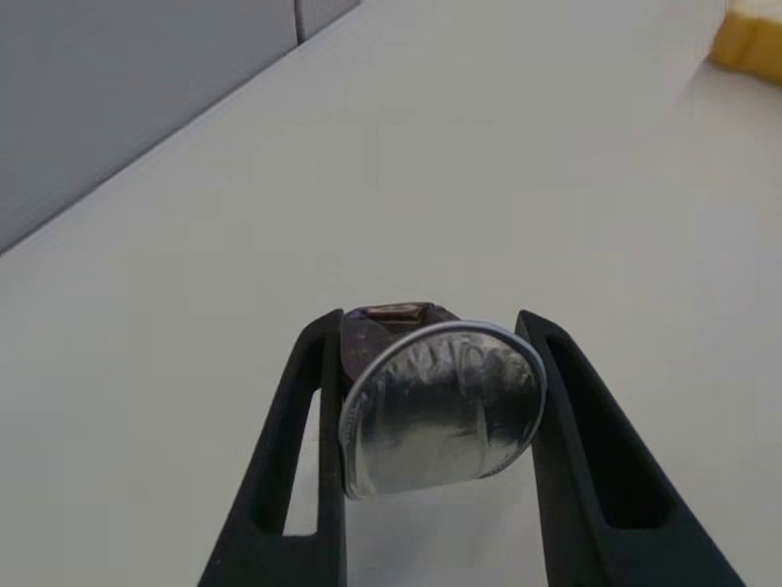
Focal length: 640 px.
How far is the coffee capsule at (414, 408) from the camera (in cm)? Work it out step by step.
True size ≈ 3.2 cm
Opposite edges: (340, 421), (546, 385)
Apparent size = √((546 − 340)² + (421 − 385)²) = 209 px
Depth = focal length × true size / apparent size = 640 × 3.2 / 209 = 9.8 cm
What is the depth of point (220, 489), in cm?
15.8
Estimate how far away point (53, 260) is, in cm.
19.9
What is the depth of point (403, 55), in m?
0.254
